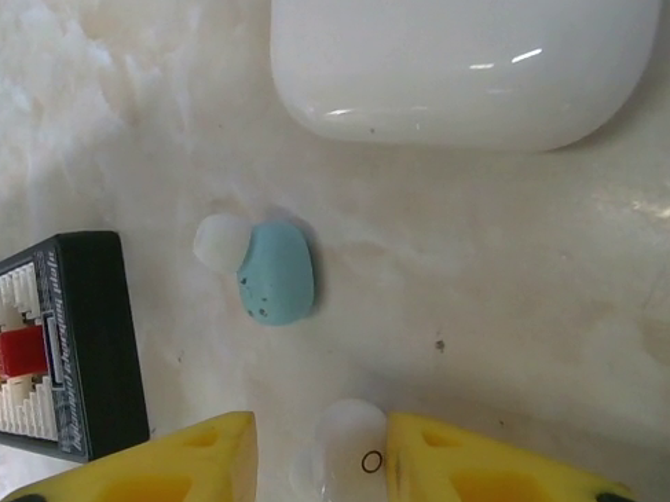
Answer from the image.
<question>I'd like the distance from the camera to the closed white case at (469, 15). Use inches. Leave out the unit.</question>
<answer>2.7</answer>
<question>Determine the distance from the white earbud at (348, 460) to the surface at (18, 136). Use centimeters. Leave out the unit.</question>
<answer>19.9</answer>
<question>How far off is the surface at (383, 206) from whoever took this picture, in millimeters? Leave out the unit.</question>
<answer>102</answer>
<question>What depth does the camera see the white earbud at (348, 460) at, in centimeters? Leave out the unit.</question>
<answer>9.5</answer>
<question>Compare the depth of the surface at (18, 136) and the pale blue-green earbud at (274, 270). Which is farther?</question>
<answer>surface at (18, 136)</answer>
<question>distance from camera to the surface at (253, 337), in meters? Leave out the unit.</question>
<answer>0.129</answer>
